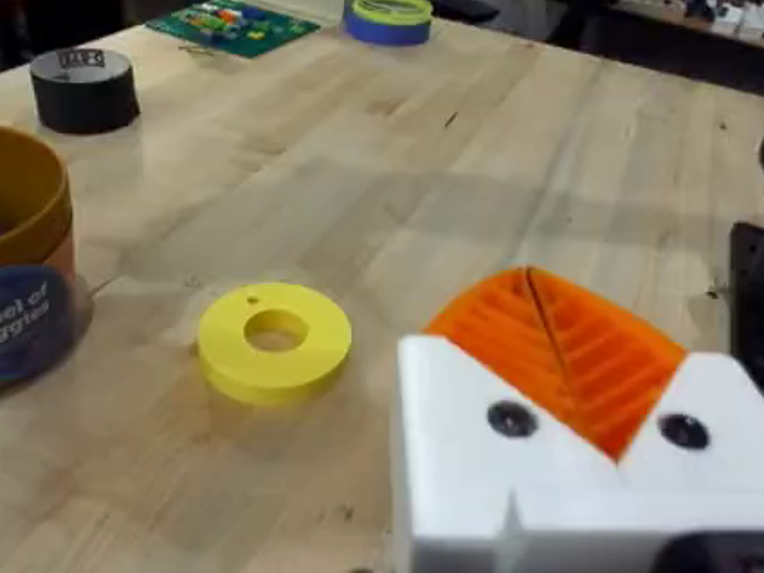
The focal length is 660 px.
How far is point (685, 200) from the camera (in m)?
0.605
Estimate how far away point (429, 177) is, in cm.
58.9
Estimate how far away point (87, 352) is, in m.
0.378
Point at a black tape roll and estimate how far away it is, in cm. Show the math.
Position in the image: (85, 90)
Opposite edges: (35, 98), (134, 82)
Span in the image = sqrt((134 - 35)^2 + (98 - 82)^2) = 100 px
True span ≈ 8.5 cm
Depth = focal length * true span / span in the image = 660 * 8.5 / 100 = 56.1 cm
